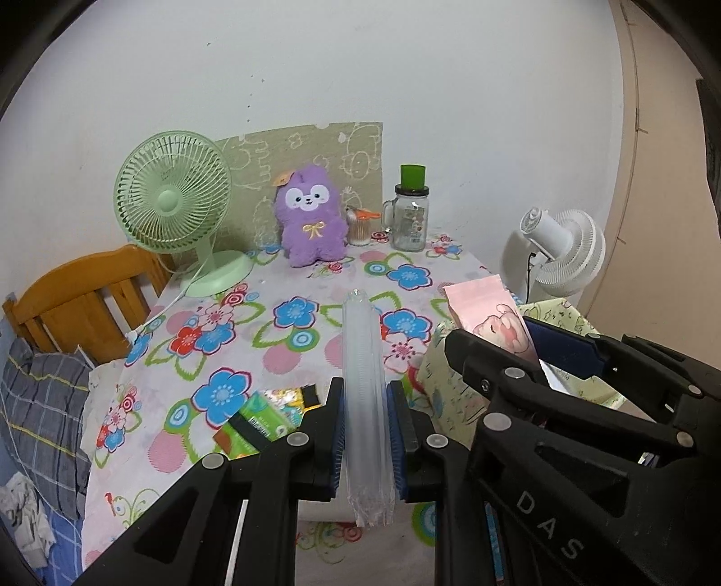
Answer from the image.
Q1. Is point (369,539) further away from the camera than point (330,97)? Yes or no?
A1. No.

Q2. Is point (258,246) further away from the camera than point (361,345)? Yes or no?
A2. Yes.

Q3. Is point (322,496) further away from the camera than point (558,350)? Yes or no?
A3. No.

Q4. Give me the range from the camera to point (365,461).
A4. 0.088 m.

